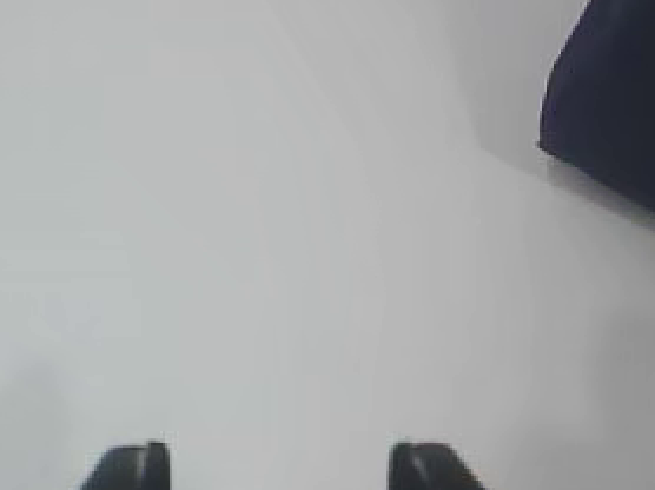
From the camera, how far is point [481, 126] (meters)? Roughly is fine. Maybe 0.43 metres.
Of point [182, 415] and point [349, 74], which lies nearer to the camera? Point [182, 415].
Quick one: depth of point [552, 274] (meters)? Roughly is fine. Somewhere near 0.39 metres.
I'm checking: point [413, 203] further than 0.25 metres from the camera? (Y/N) Y.
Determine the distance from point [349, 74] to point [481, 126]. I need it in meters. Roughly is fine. The distance is about 0.06 metres.
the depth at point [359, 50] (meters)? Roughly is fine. I'd estimate 0.46 metres.
